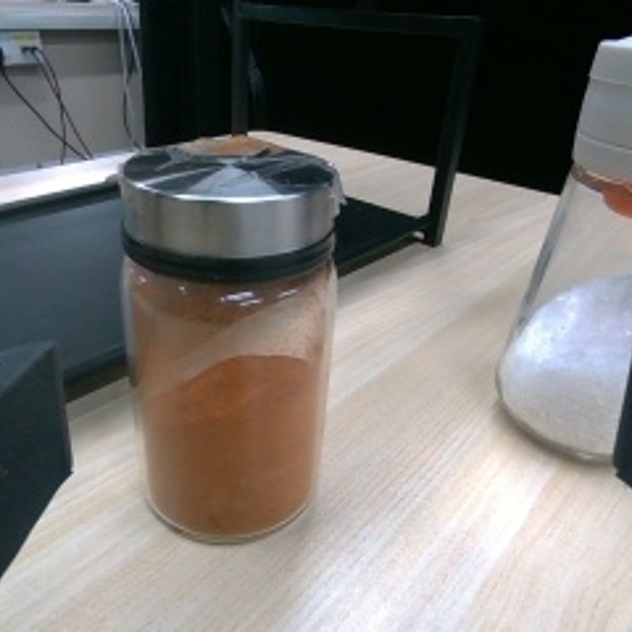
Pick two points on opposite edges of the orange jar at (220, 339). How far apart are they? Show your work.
Physical size ≈ 5.7 cm
Opposite edges: (127, 339), (330, 339)
Size in pixels = 330 - 127 = 203 px
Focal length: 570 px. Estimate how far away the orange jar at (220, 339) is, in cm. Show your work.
Depth = focal length × physical size / size in pixels = 570 × 5.7 / 203 = 16.0 cm
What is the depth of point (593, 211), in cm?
17.8
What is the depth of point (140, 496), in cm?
19.0
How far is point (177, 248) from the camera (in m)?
0.140
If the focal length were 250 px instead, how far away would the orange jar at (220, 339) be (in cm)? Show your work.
Depth = focal length × physical size / size in pixels = 250 × 5.7 / 203 = 7.0 cm
